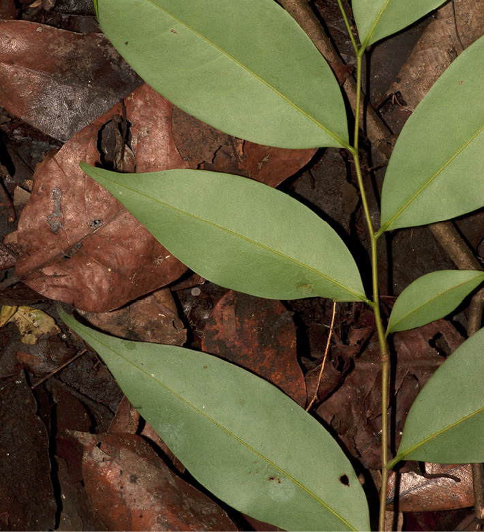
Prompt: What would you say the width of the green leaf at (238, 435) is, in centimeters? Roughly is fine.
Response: 4 cm.

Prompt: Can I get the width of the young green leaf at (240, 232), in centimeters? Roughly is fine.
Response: 3 cm.

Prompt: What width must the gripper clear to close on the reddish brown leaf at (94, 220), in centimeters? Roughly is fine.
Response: 6 cm.

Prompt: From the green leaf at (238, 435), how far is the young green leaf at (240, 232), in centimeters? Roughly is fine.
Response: 6 cm.

